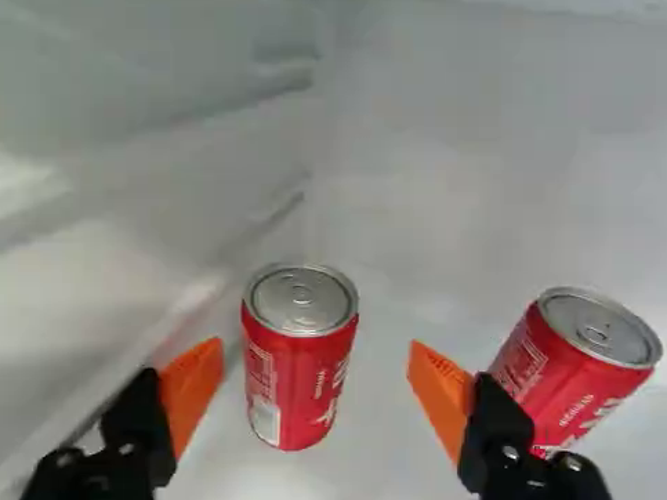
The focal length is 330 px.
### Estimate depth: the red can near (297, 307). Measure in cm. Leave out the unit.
14.8

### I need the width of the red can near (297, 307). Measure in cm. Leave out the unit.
5.0

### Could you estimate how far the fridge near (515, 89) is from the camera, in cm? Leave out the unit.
23.4

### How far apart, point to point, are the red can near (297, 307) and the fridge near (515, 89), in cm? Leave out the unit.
23.0

